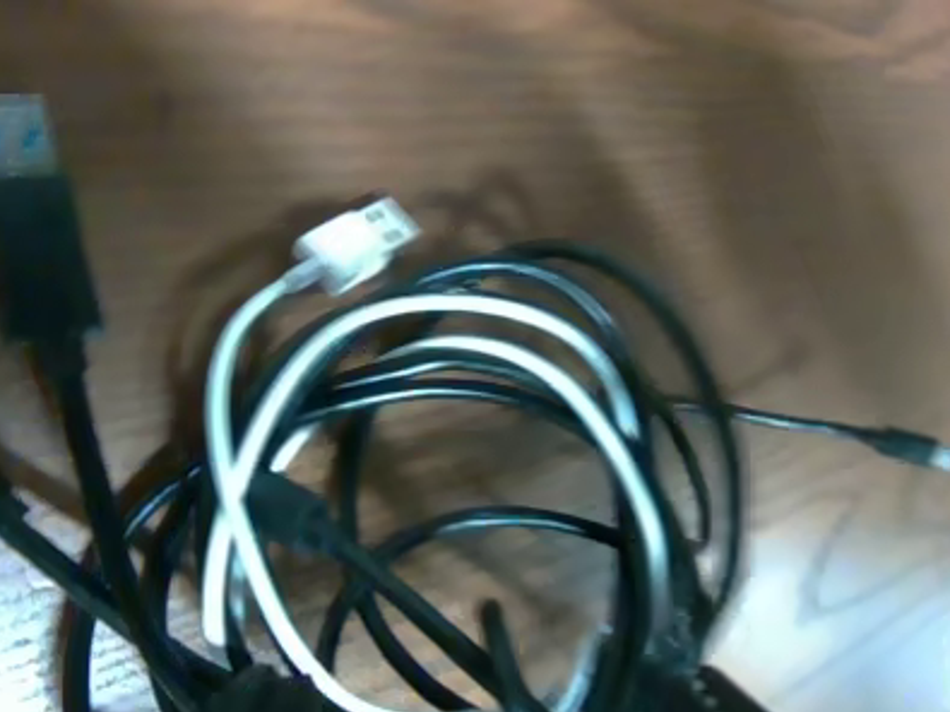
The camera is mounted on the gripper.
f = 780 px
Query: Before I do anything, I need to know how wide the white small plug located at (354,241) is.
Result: 0.015m
